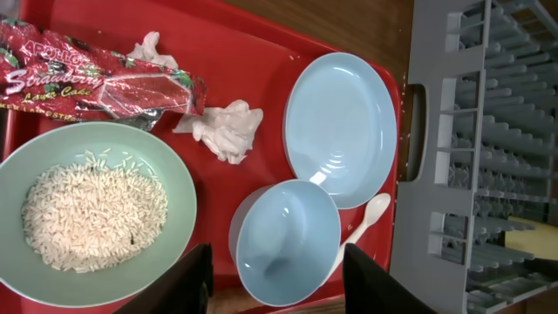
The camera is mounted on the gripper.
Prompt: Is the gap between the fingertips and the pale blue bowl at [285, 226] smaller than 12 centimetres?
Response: no

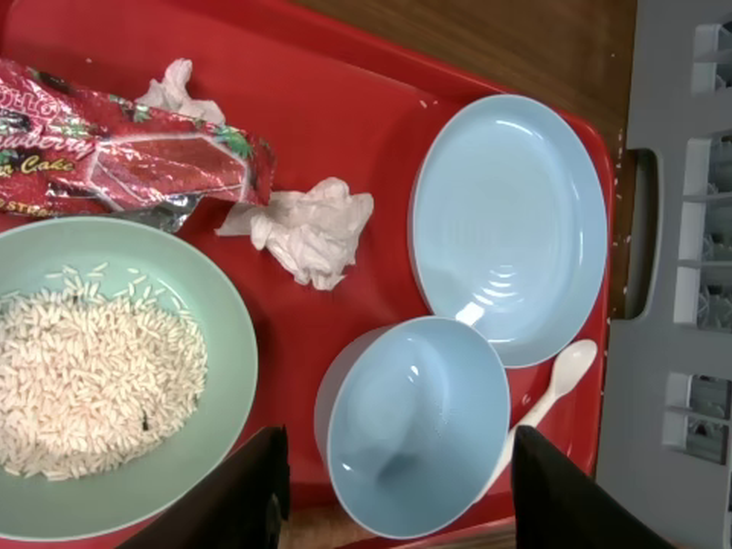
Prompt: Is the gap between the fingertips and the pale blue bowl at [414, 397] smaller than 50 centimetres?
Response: yes

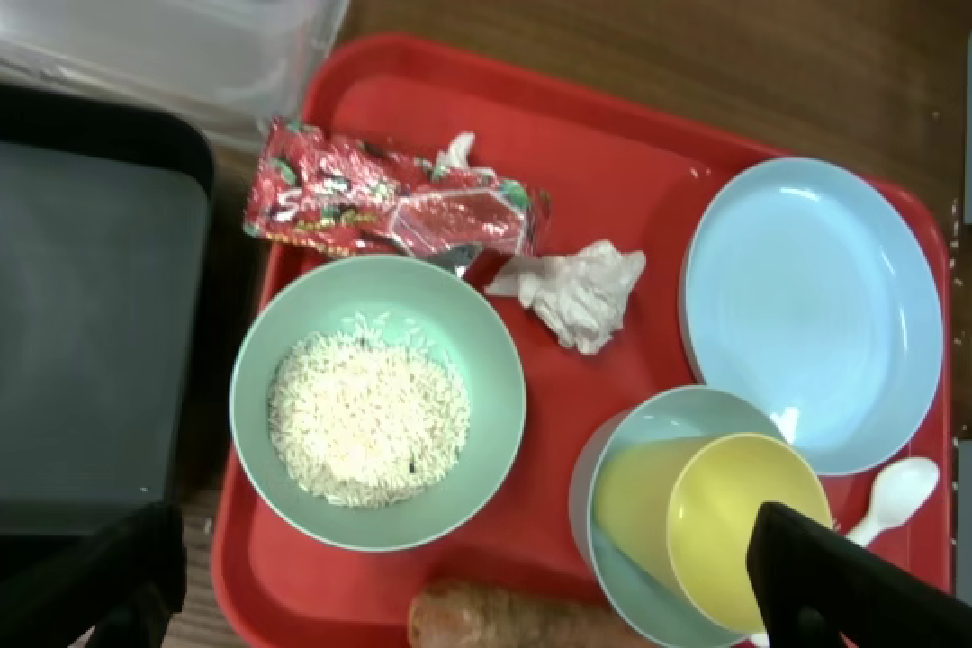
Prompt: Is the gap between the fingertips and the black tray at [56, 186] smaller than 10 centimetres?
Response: no

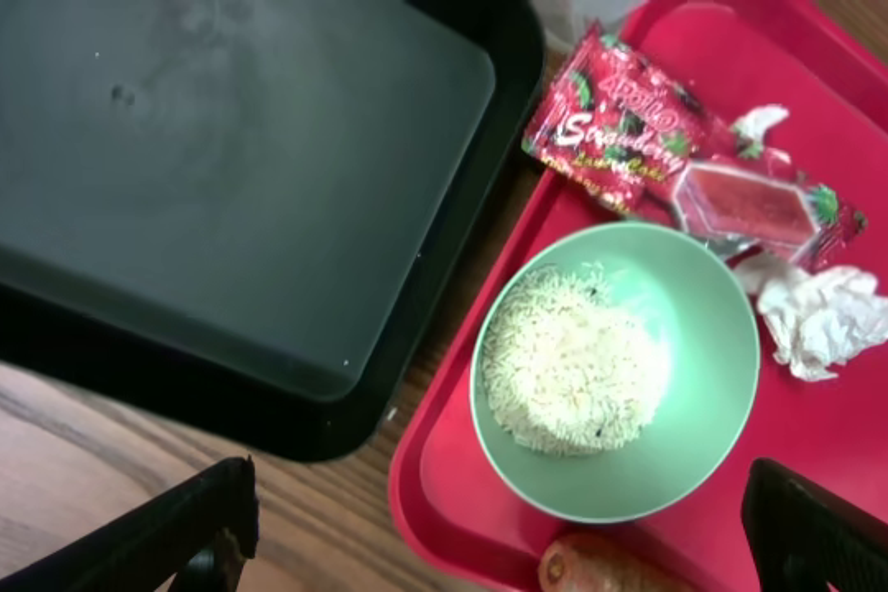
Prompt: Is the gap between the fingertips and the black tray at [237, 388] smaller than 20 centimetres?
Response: yes

